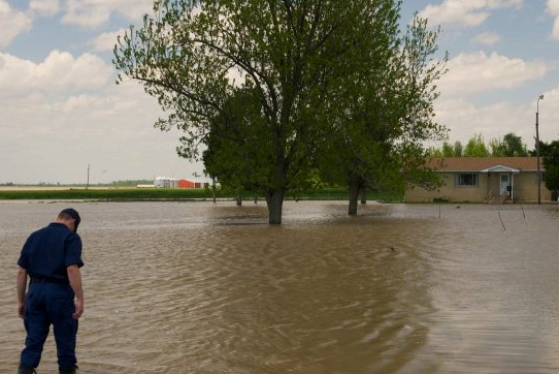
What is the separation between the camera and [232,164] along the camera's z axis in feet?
124

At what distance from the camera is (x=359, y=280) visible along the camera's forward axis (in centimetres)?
1635

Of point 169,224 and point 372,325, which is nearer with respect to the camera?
point 372,325

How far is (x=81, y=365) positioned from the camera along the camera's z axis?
29.6ft

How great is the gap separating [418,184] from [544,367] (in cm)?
4001

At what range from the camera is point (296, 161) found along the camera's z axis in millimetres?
38902

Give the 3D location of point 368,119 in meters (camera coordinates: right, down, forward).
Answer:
(5.36, -4.06, 43.64)

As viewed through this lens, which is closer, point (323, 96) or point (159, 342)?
point (159, 342)

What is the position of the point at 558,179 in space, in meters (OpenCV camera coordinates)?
(27.76, -0.82, 70.31)

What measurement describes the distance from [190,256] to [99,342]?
12165 mm

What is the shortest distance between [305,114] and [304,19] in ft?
16.9

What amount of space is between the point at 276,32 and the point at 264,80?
112 inches

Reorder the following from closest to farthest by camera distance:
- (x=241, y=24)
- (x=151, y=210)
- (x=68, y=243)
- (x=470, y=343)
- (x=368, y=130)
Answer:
1. (x=68, y=243)
2. (x=470, y=343)
3. (x=241, y=24)
4. (x=368, y=130)
5. (x=151, y=210)

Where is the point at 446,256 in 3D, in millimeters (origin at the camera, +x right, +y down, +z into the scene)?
(4893, 2043, 21067)

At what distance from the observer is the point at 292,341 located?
10136 millimetres

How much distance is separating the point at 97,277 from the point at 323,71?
22222mm

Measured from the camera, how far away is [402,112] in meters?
42.0

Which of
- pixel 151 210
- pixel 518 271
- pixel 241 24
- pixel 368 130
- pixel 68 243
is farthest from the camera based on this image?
pixel 151 210

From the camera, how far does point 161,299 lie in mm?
14193

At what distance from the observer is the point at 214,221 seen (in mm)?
44290

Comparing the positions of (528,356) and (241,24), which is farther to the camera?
(241,24)

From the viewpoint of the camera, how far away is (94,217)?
169 feet

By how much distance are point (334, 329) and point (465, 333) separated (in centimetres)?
196
